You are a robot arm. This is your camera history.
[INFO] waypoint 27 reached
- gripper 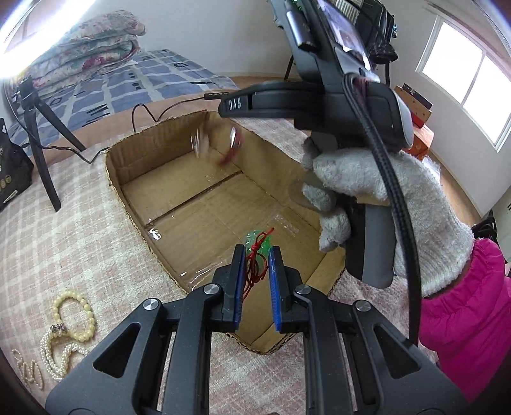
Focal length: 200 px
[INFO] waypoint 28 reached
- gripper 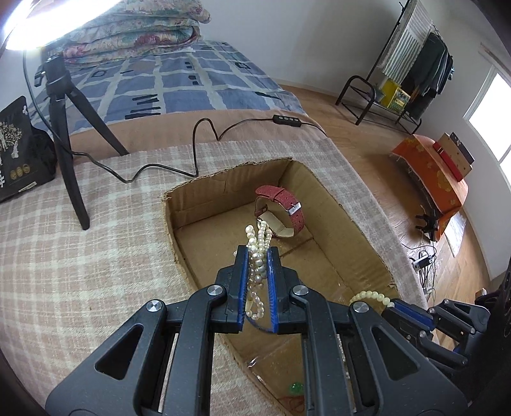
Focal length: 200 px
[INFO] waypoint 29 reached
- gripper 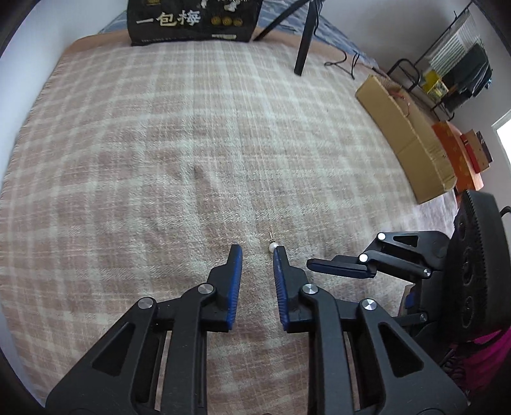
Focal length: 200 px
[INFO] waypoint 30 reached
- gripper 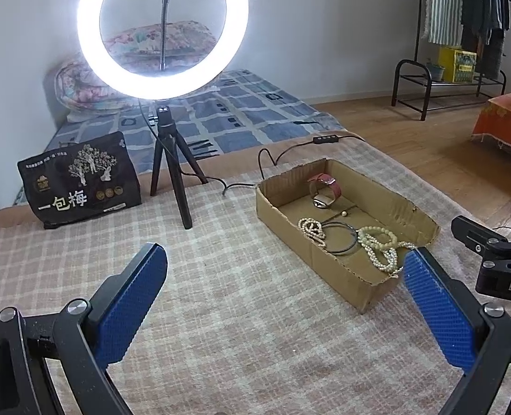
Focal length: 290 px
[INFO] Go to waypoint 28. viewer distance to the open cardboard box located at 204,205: 204 millimetres
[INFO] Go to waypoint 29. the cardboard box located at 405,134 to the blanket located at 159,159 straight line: 356 millimetres
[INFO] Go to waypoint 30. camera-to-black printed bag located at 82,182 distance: 465 millimetres
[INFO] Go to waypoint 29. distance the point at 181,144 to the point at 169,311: 153 millimetres
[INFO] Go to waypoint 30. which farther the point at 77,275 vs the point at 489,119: The point at 489,119
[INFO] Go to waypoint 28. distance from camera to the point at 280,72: 1375 millimetres
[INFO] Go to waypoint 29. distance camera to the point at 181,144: 175 millimetres
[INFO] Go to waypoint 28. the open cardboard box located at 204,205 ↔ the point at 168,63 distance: 670 millimetres
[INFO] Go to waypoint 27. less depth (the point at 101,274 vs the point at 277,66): The point at 101,274
